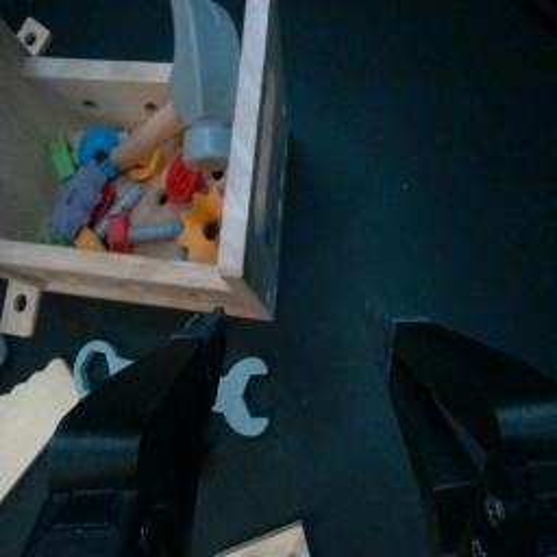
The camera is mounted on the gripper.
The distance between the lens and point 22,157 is 249 mm.
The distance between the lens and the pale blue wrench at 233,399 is 257 mm.
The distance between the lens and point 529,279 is 255 mm.
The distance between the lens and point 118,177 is 284 mm.
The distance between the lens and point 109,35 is 330 mm.
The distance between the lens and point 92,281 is 245 mm.
